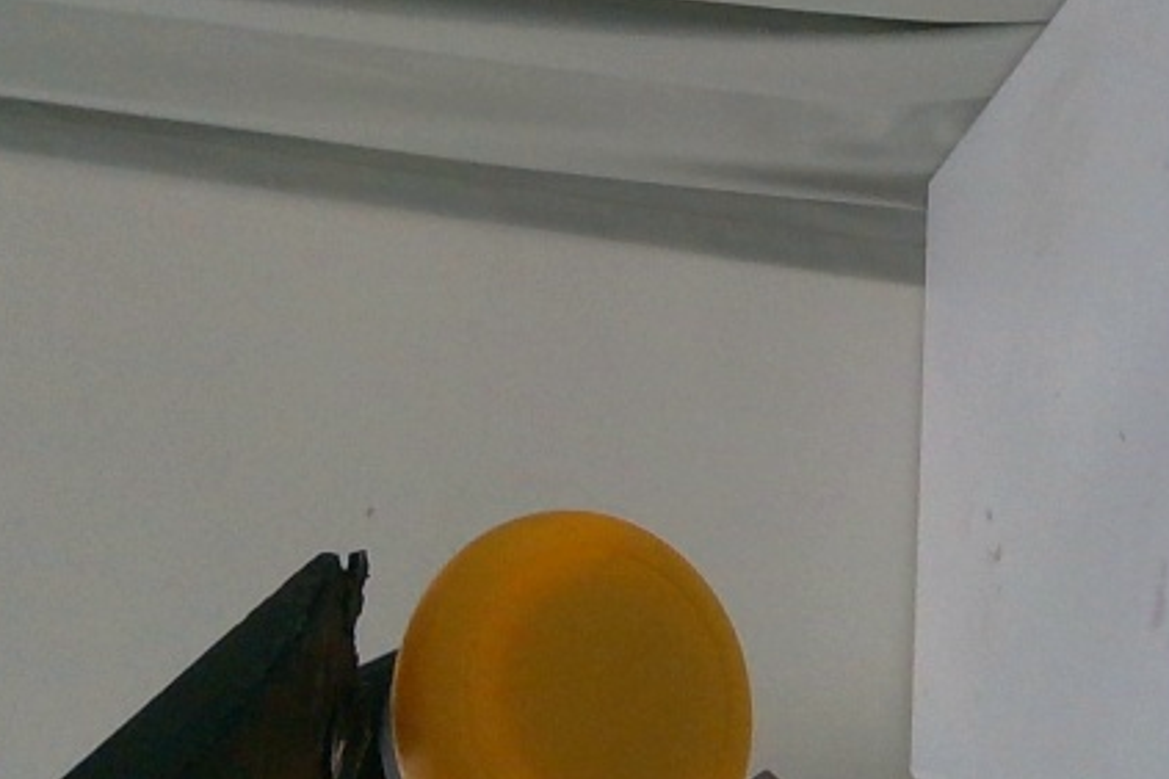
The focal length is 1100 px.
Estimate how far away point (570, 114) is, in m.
0.82
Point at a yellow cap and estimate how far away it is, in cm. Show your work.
Location: (573, 678)
Edge pixels: (391, 715), (750, 715)
Span in the image = 750 - 391 = 359 px
Actual span: about 3.3 cm
Depth = focal length * actual span / span in the image = 1100 * 3.3 / 359 = 10.1 cm
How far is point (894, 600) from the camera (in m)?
0.84
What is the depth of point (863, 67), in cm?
75.9
